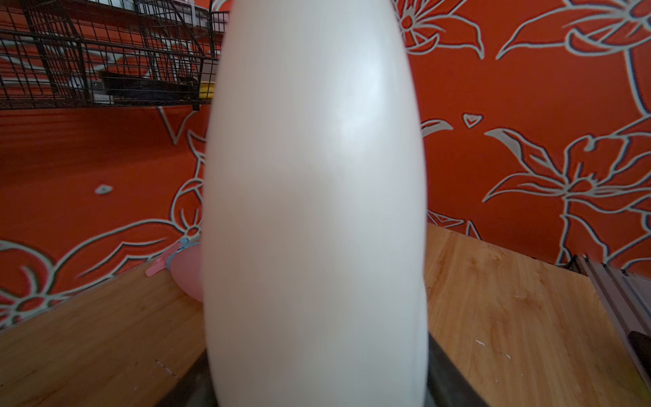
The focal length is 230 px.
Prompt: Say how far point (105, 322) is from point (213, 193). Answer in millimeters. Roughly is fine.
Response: 417 mm or so.

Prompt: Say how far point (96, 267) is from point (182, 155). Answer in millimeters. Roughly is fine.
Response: 225 mm or so.

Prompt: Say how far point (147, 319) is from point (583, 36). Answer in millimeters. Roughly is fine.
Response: 864 mm or so.

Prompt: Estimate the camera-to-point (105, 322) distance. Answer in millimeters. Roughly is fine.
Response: I'd say 313 mm.

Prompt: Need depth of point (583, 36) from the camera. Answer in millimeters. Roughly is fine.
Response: It's roughly 426 mm from the lens.

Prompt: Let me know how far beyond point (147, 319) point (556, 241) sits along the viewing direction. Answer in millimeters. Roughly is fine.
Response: Just about 221 mm.

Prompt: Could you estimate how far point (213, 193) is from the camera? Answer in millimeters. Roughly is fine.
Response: 53 mm or so.

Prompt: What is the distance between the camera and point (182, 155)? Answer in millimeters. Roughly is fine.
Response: 457 mm, roughly.

